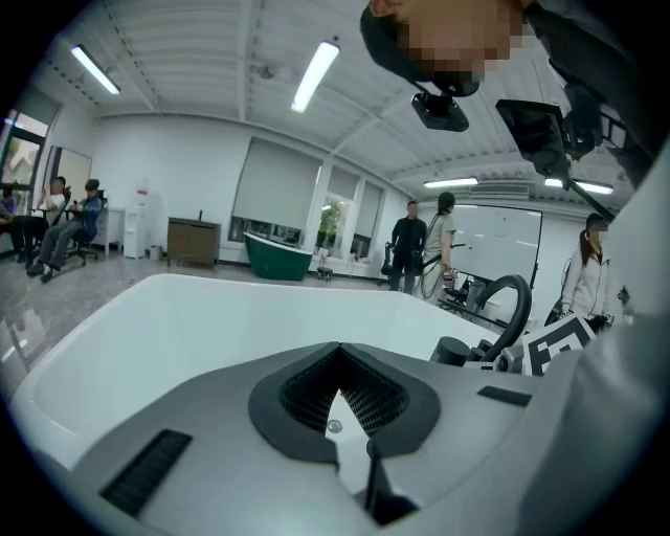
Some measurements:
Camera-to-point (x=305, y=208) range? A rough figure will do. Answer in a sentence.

The camera is 321 cm from point (x=305, y=208).

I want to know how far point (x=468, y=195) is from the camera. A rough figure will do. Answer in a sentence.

Point (x=468, y=195) sits about 275 cm away.

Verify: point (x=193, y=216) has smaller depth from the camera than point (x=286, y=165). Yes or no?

yes

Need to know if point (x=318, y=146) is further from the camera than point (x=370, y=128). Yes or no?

yes

